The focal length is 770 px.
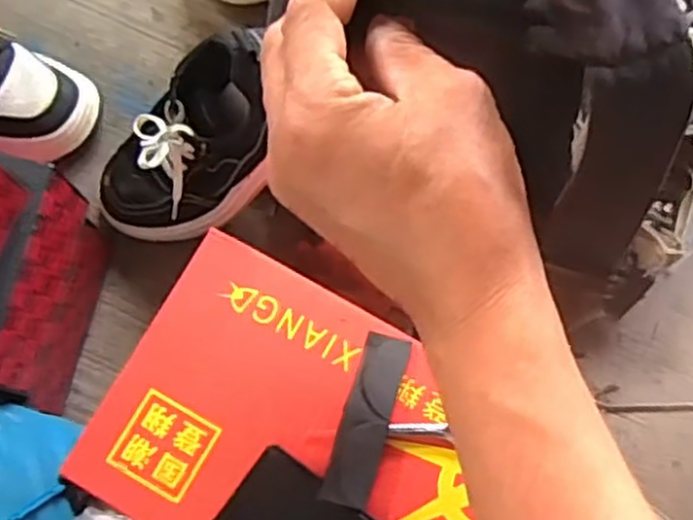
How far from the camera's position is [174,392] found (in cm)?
56.5

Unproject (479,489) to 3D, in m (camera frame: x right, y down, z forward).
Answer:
(0.045, 0.078, 0.252)

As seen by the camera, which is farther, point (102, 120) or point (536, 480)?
point (102, 120)

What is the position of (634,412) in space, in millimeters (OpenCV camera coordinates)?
(256, 137, 665)

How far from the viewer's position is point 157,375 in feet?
1.865

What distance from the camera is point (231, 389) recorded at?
1.862 feet

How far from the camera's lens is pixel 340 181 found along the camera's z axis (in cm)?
25.7

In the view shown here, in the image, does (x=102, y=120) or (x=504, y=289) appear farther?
(x=102, y=120)

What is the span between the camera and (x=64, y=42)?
0.779 meters

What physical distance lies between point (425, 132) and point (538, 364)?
85mm

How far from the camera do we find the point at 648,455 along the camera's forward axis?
2.132 feet

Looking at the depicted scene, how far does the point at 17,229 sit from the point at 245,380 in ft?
0.644

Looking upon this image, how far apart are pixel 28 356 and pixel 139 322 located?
0.128m

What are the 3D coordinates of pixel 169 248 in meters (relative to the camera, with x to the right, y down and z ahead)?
(-0.163, -0.008, 0.716)

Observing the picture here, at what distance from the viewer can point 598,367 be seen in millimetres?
681

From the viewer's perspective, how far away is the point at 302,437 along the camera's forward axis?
552 millimetres

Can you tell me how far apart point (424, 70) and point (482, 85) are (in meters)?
0.021

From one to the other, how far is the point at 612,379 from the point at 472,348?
1.550ft

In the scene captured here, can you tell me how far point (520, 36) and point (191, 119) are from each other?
0.393m

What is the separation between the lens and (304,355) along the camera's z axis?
572 millimetres
